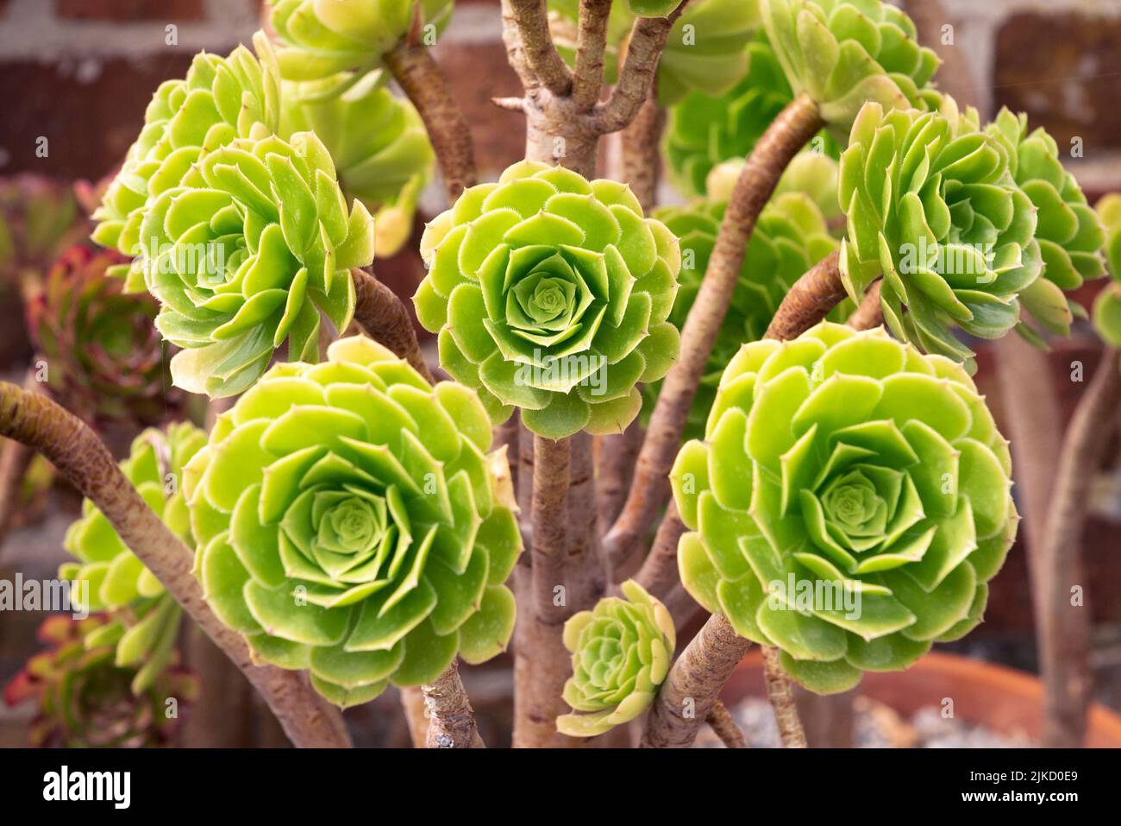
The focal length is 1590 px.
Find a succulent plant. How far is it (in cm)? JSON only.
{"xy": [845, 504], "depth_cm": 61.6}
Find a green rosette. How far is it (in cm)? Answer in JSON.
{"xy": [355, 522], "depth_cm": 61.4}
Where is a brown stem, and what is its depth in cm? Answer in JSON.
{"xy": [709, 324], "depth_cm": 82.1}
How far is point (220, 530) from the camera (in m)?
0.616
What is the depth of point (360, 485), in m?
0.619
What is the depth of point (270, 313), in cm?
67.1
